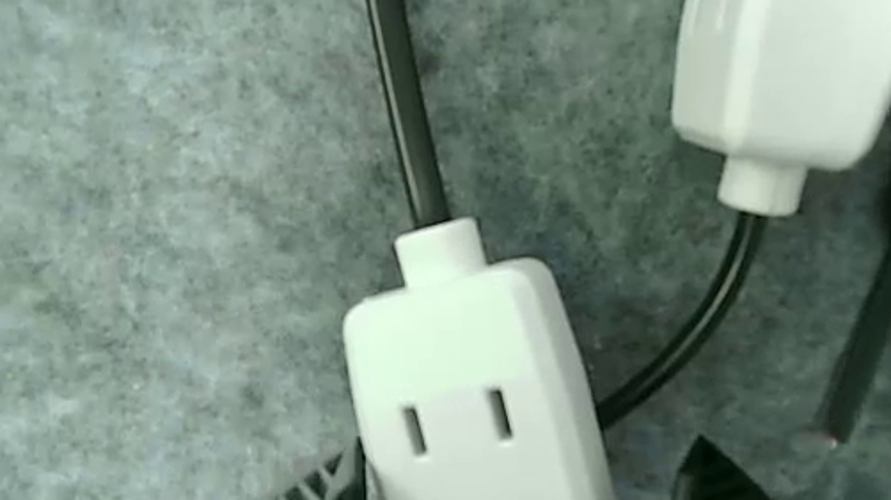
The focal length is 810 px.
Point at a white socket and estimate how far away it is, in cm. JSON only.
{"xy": [487, 499], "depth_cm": 9.6}
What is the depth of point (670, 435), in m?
0.117
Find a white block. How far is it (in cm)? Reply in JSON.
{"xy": [797, 36], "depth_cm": 8.3}
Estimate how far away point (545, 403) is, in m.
0.093
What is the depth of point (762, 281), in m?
0.111
